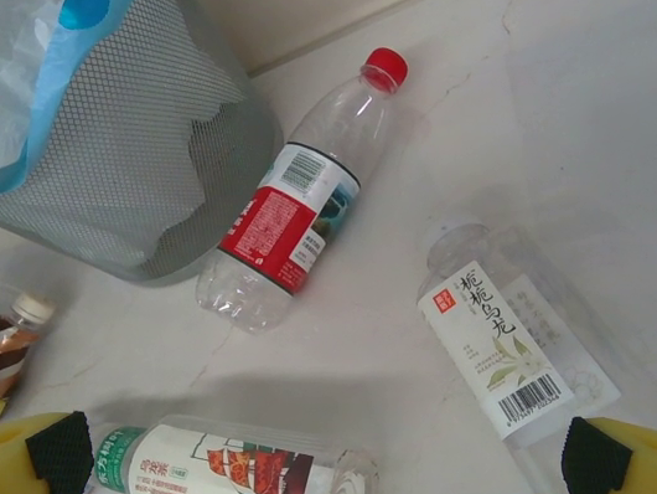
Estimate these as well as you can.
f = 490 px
How far does the camera sit from the red-label bottle @ x=291, y=202, in mm? Leave out the unit. 320
what depth is the green-cap bottle @ x=223, y=476 at
Give it in mm. Leave out the unit. 237
Is the white-label bottle @ x=502, y=339 more than 400 millimeters from where the picture was taken? No
Depth of the spot at x=98, y=71 from the viewer, in mm? Leave out the unit. 267
Along the viewing direction, how far away is the spot at x=229, y=16, in mm? Leave out the unit. 491
How far apart are the spot at x=98, y=71 and the green-cap bottle @ x=223, y=476 in real space, point to point, in mm? Leave out the unit. 225
